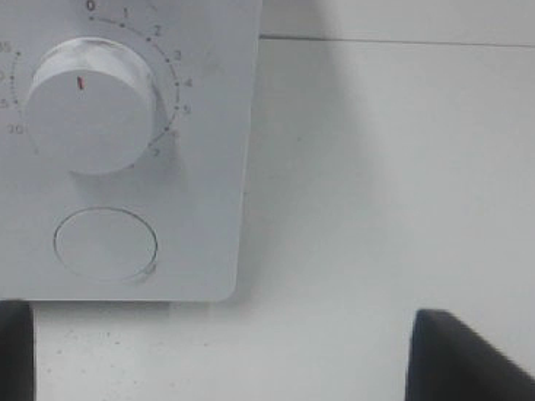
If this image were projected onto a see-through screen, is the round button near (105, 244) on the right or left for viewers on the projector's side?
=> left
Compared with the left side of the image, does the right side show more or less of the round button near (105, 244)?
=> less
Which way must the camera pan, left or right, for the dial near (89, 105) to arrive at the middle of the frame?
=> left
